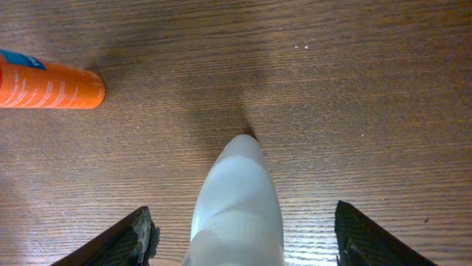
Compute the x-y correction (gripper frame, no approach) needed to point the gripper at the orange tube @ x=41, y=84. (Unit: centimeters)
Move the gripper 9.9 centimeters to the left and 4.3 centimeters up.

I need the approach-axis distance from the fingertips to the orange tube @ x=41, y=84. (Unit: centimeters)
Roughly 4.8 centimeters ahead of the tips.

